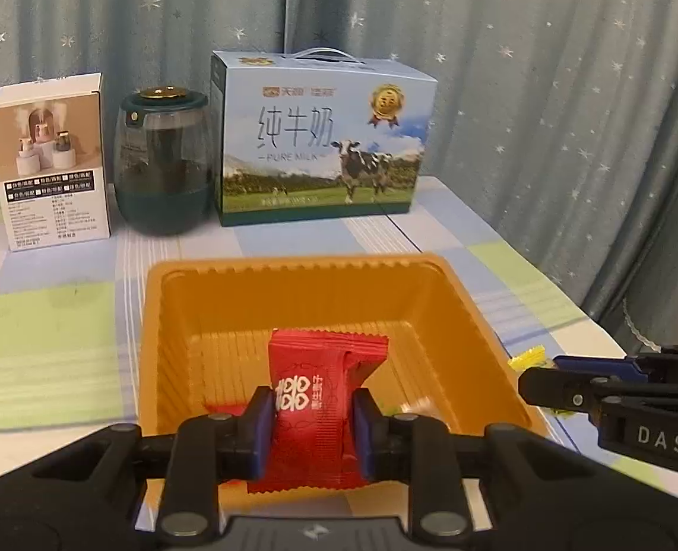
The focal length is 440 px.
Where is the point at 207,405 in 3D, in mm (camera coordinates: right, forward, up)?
(-95, 302, -94)

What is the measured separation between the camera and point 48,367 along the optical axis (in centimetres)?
32.0

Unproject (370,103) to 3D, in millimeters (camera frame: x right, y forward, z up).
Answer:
(41, 521, 214)

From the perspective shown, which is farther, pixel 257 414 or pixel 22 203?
pixel 22 203

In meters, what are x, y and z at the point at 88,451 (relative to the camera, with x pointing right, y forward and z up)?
(-0.053, 0.079, -0.038)

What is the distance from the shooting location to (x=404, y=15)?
2.177 feet

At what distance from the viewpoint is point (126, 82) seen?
2.035 feet

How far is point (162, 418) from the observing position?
25.3cm

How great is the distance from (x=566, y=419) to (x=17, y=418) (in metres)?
0.49

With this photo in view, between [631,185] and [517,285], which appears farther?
[631,185]

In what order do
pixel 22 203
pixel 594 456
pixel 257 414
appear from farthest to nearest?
pixel 22 203 → pixel 594 456 → pixel 257 414

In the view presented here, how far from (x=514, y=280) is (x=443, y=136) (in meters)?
0.40

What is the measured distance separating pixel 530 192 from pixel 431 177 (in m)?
0.47

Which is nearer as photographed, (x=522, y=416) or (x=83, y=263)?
(x=522, y=416)

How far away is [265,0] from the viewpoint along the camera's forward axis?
1.727 ft

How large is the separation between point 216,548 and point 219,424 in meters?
0.05

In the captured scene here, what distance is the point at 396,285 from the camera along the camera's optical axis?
1.373ft

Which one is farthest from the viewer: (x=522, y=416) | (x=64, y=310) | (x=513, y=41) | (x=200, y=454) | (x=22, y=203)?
(x=513, y=41)

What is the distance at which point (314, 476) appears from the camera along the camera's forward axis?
13.6 cm

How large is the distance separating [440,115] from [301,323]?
0.57 meters

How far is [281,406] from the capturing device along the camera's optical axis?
0.14m

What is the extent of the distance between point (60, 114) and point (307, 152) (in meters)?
0.30

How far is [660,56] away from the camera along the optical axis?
32.06 inches
